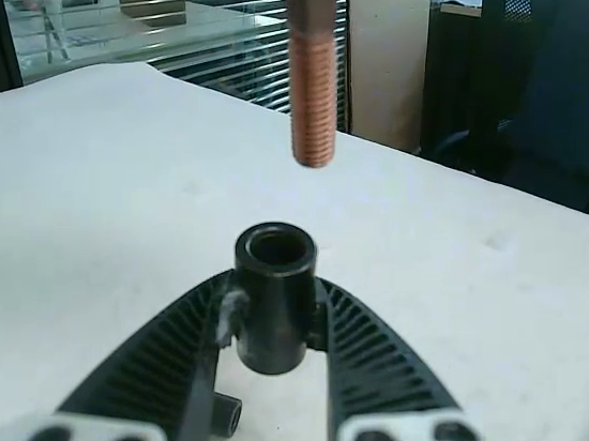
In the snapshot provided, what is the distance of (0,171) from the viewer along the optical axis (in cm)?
44.9

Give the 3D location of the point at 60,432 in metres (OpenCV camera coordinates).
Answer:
(-0.036, 0.033, 0.075)

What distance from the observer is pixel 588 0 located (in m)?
0.530

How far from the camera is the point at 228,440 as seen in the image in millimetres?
237

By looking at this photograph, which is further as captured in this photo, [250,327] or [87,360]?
[87,360]

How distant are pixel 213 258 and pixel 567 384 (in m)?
0.234

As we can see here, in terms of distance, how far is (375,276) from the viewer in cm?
34.0

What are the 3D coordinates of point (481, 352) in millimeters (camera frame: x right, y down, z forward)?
(109, 77, 287)

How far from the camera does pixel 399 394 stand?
0.290ft

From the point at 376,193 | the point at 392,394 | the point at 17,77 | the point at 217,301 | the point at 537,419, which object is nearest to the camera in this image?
the point at 392,394

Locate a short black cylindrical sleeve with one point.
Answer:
(275, 267)

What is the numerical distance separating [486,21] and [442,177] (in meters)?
0.340

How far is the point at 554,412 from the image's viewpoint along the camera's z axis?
0.840 feet

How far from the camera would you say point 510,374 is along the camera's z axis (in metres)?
0.276

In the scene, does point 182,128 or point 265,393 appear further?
point 182,128

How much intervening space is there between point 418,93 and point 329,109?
1858 millimetres

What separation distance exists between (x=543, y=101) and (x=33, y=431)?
0.653m

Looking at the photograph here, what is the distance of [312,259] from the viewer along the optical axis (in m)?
0.116
